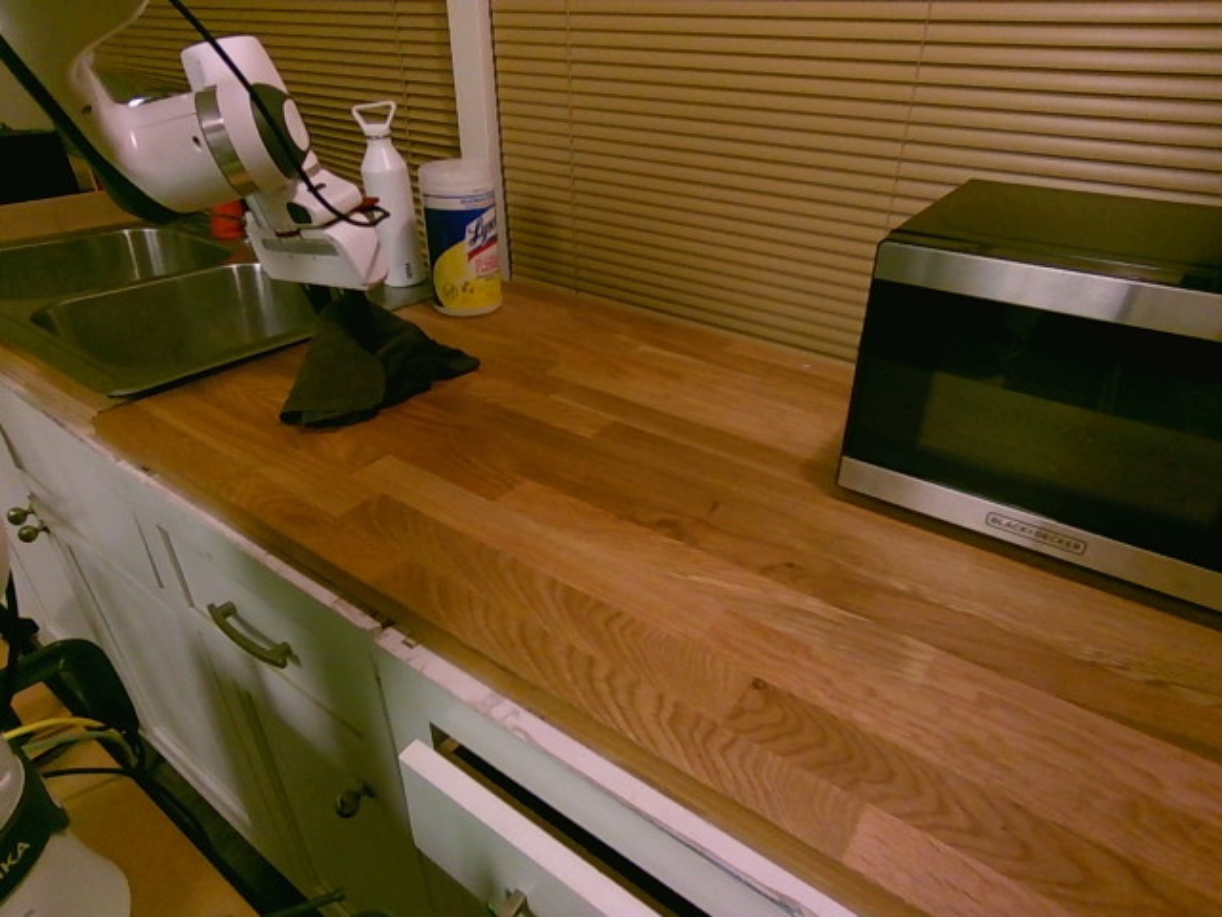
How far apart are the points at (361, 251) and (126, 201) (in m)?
0.210
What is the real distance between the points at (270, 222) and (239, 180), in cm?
11.1
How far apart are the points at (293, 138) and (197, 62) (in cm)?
11.8
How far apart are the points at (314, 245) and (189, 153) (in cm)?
17.2
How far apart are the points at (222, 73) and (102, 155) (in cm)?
13.1
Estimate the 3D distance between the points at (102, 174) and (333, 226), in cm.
20.0
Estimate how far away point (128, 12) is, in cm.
50.5
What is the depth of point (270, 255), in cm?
88.8
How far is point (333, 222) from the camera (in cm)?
78.7
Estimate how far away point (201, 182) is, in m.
0.683
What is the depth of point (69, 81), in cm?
55.8
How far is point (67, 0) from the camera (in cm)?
48.1
